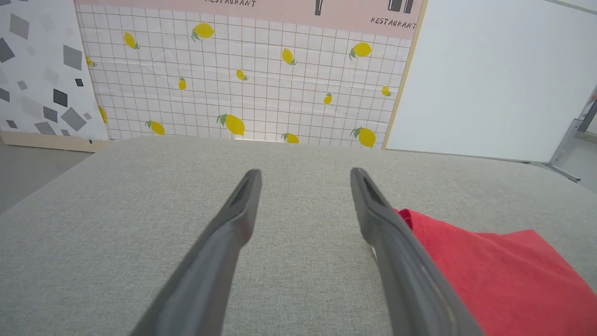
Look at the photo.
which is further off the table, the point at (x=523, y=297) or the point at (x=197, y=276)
The point at (x=197, y=276) is higher.
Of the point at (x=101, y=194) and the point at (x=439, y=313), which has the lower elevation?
The point at (x=101, y=194) is lower.
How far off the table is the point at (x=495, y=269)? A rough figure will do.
It's 0.03 meters up.
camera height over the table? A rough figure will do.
It's 0.21 meters up.
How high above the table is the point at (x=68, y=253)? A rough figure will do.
It's 0.00 meters up.
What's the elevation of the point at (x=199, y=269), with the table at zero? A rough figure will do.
Its height is 0.15 meters.
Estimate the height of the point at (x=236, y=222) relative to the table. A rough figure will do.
Its height is 0.15 meters.
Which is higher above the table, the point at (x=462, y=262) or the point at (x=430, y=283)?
It's the point at (x=430, y=283).
